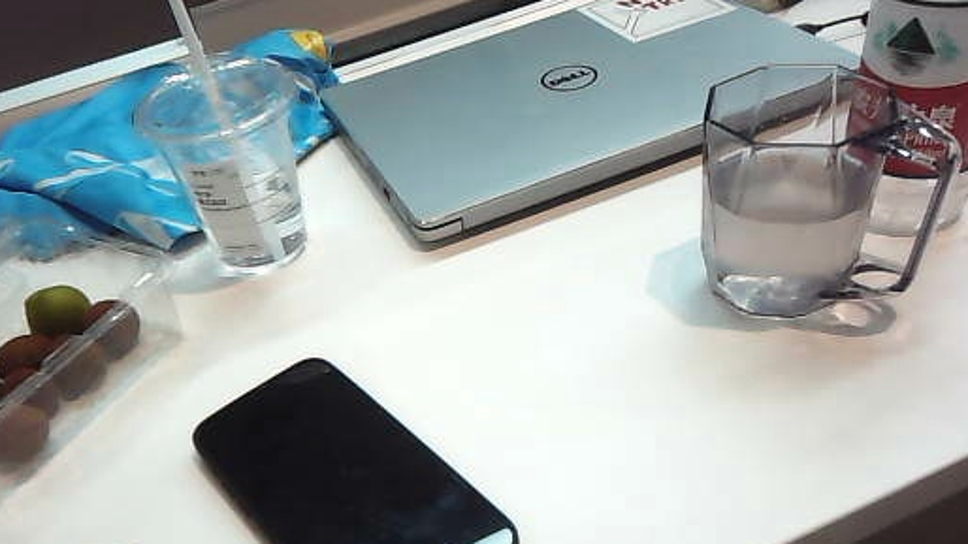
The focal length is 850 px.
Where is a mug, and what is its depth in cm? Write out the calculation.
Position in the image: (842, 121)
Edge pixels: (827, 303), (834, 66)
Size in the image = sqrt((834 - 827)^2 + (303 - 66)^2) = 237 px
Actual size: about 11.2 cm
Depth = focal length * actual size / size in the image = 850 * 11.2 / 237 = 40.2 cm
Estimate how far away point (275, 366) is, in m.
0.47
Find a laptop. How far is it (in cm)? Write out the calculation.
Position in the image: (479, 132)
Edge pixels: (369, 171), (795, 28)
Size in the image = sqrt((795 - 369)^2 + (171 - 28)^2) = 449 px
Actual size: about 32.8 cm
Depth = focal length * actual size / size in the image = 850 * 32.8 / 449 = 62.1 cm
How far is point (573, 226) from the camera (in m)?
0.52
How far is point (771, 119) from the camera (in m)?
0.42
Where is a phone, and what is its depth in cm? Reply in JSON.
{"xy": [381, 531], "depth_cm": 36.3}
